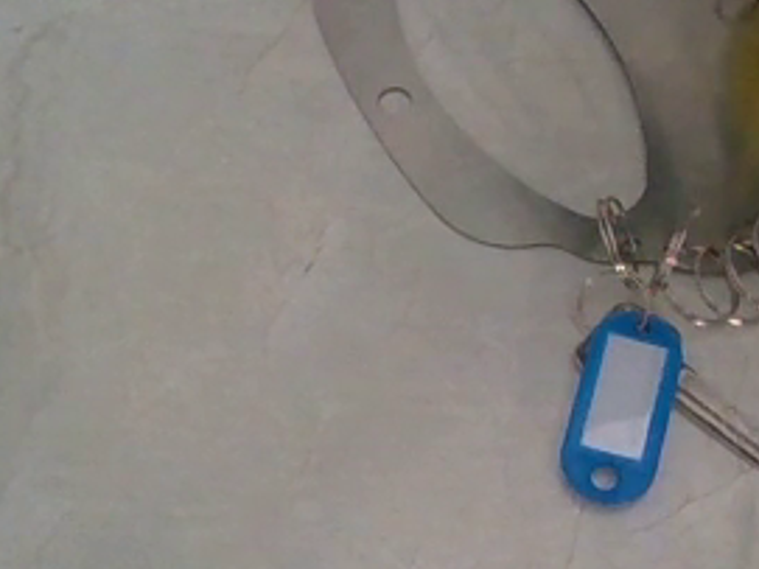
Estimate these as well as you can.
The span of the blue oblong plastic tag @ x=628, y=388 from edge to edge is 2.1 centimetres.
